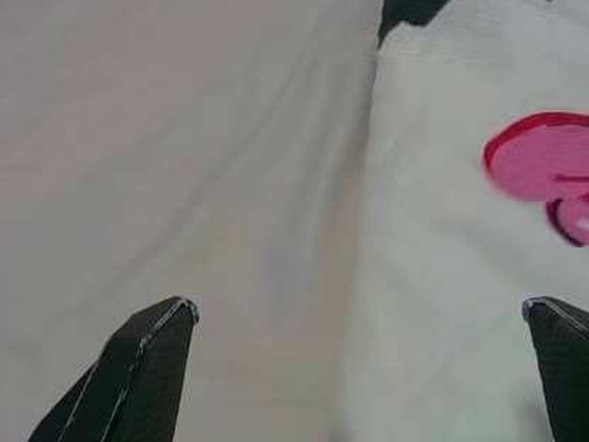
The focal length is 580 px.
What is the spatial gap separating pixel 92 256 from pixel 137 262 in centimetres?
4.6

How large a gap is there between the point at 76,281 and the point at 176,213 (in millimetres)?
88

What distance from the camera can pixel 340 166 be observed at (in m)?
0.387

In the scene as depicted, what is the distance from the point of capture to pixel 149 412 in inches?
3.30

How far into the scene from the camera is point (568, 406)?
9.4 cm

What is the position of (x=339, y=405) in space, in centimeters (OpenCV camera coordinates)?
(2.0, 8.1, 25.4)

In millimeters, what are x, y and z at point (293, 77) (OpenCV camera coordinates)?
(-1, -122, 493)

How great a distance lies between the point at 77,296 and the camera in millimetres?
425

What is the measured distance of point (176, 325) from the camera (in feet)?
0.334

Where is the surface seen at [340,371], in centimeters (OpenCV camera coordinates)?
(2.1, 6.9, 26.6)

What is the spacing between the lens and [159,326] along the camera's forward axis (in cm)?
9.4

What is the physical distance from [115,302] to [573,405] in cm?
36.0

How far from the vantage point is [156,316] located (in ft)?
0.324

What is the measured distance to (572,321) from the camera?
0.097 meters

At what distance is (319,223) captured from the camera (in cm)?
36.1
